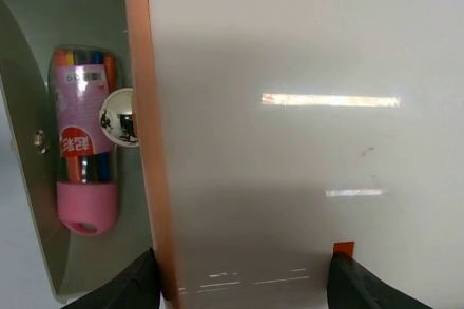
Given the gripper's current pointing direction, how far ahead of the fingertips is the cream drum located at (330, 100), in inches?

0.4

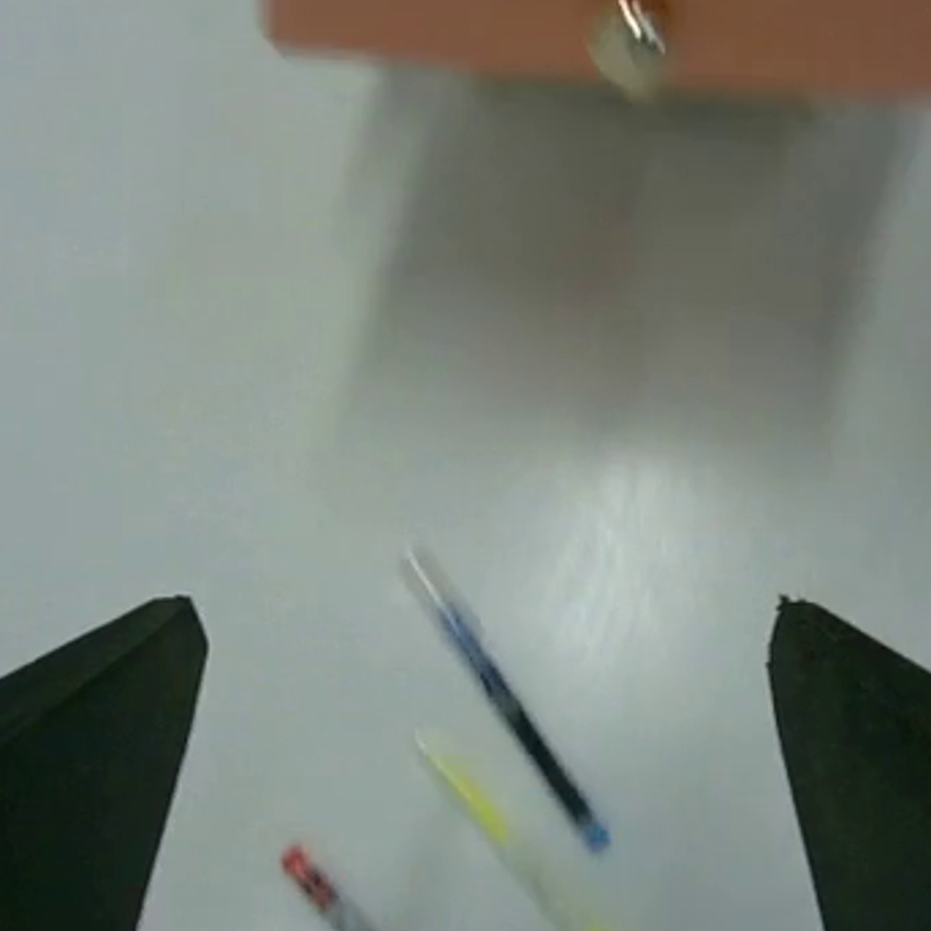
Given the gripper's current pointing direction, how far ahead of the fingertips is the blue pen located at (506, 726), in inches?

5.0

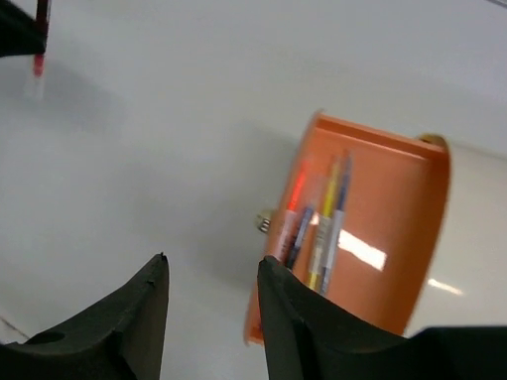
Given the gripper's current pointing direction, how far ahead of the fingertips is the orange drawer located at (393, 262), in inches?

3.5

